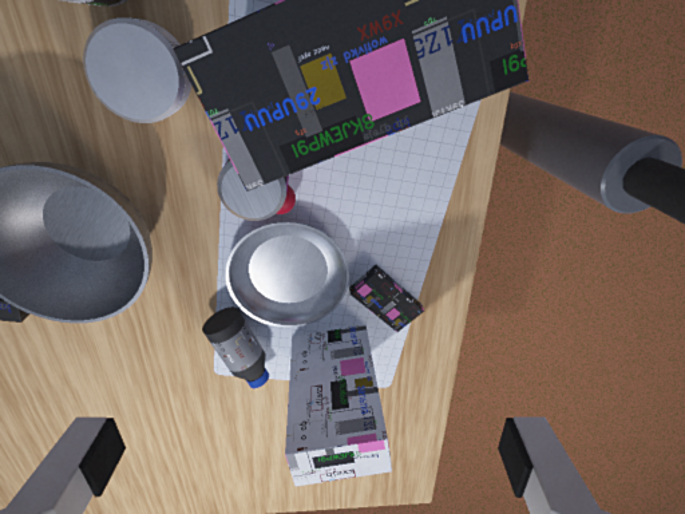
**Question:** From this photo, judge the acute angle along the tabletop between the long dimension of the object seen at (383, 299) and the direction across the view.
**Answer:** about 45 deg

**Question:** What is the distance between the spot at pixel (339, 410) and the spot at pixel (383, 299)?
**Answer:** about 15 centimetres

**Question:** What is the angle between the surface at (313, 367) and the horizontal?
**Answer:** about 90 deg

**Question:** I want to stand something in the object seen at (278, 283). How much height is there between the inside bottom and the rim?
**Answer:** about 2 centimetres

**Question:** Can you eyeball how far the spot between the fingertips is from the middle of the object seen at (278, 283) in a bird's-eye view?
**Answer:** about 16 centimetres

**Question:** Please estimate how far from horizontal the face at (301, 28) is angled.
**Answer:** about 0 deg

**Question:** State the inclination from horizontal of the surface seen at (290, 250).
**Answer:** about 0 deg

